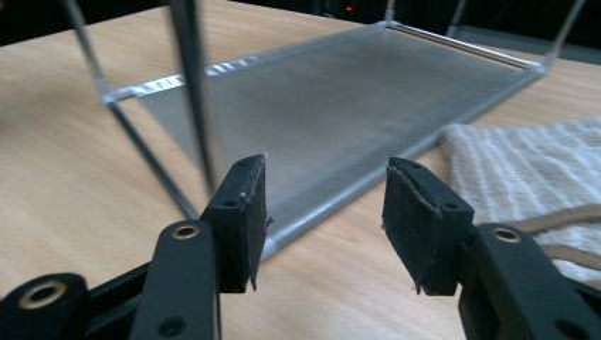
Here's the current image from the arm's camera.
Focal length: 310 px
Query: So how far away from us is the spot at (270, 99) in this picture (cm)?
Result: ~33.7cm
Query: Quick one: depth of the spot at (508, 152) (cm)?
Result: ~22.9cm
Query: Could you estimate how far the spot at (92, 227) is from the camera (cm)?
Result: ~20.1cm
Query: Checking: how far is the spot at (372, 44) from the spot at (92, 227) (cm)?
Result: ~44.4cm
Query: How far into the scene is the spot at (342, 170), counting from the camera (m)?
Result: ~0.250m
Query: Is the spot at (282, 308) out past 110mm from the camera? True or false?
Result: true
